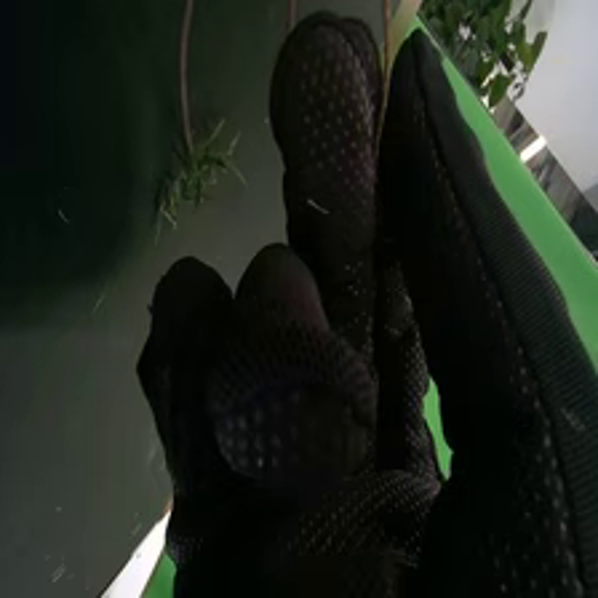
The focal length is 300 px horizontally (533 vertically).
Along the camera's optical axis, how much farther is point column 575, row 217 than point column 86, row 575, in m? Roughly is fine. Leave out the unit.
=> 3.0
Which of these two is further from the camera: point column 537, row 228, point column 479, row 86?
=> point column 479, row 86
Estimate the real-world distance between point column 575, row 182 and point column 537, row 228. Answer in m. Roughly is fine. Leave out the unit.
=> 2.9
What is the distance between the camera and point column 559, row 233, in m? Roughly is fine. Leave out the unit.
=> 1.2
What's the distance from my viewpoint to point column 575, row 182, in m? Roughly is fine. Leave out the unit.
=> 3.2
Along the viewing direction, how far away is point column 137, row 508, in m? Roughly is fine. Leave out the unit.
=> 0.2
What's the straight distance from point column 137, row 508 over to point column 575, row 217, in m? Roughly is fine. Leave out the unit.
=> 4.3
